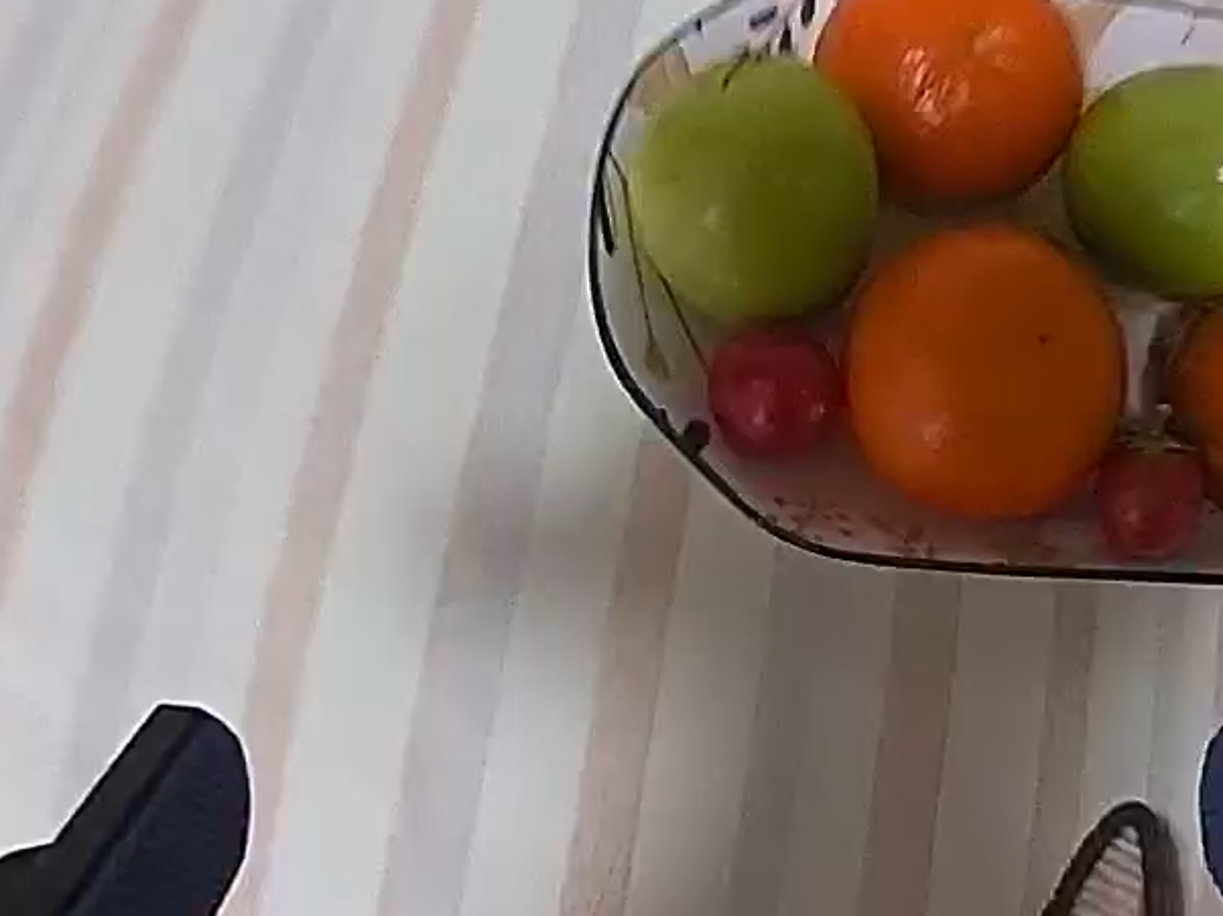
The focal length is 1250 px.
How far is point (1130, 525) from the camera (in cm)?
25.4
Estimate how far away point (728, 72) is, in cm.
26.0
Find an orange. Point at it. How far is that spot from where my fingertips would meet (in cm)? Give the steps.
Where the fingertips would meet: at (713, 688), depth ≈ 13.1 cm
Orange: at (986, 362), depth ≈ 24.5 cm
Ahead = object depth - fingertip depth = 24.5 - 13.1 = 11.4 cm
Right of the fingertips ≈ 5.4 cm
Down from the fingertips ≈ -3.5 cm
Straight-line distance = √(ahead² + right² + down²) = √(11.4² + 5.4² + (-3.5)²) = 13.1 cm
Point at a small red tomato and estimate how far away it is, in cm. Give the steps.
Position in the image: (770, 380)
Edge pixels: (710, 397), (842, 389)
Size in the image = √((842 - 710)² + (397 - 389)²) = 132 px
Actual size ≈ 2.8 cm
Distance from the camera = focal length × actual size / size in the image = 1250 × 2.8 / 132 = 26.5 cm
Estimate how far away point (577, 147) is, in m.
0.321
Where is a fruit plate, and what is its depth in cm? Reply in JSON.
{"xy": [815, 500], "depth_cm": 26.2}
